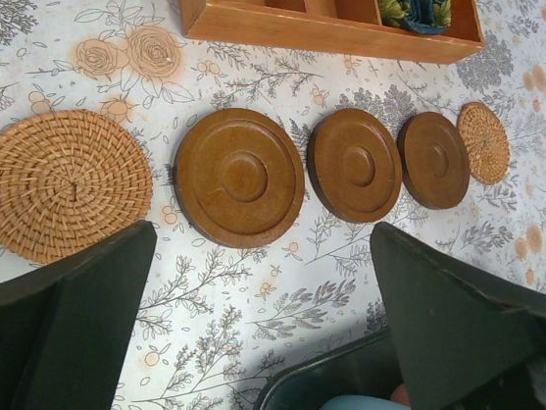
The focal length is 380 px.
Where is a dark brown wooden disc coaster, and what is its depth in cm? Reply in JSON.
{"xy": [432, 150], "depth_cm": 41.9}
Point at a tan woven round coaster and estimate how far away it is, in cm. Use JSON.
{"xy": [65, 177], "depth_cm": 23.4}
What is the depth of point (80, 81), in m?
0.253
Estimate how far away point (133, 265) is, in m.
0.126
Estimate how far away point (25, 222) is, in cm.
21.9
